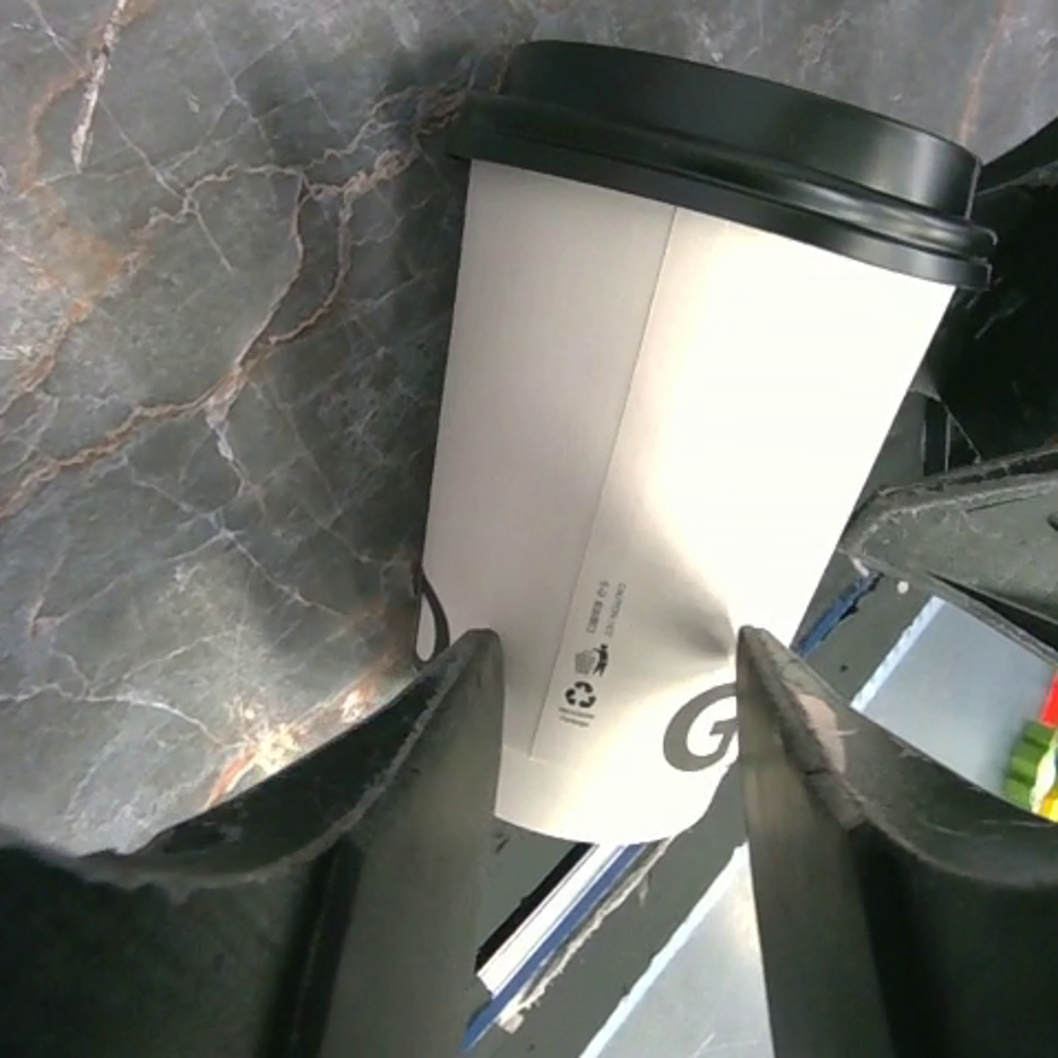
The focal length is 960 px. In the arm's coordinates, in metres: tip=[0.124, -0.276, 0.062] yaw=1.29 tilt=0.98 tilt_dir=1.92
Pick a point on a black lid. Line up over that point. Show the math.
Black lid: at (699, 137)
Going straight down, the gripper lands at: (615, 650)
Error right in the picture ≈ 0.008 m
Error up in the picture ≈ 0.075 m
Picture right, in the arm's axes = (cos(yaw), sin(yaw)) = (cos(1.29), sin(1.29)) = (0.277, 0.961)
Picture up, in the arm's axes = (-sin(yaw), cos(yaw)) = (-0.961, 0.277)
Move = error right * picture right + error up * picture up = 0.008 * (0.277, 0.961) + 0.075 * (-0.961, 0.277) = (-0.070, 0.028) m
Goal = tip + move = (0.124, -0.276) + (-0.070, 0.028) = (0.054, -0.248) m
Length of the move = sqrt((-0.070)^2 + 0.028^2) = 0.075 m
Already lined up (within 0.02 m)? 0.075 >= 0.02, so no
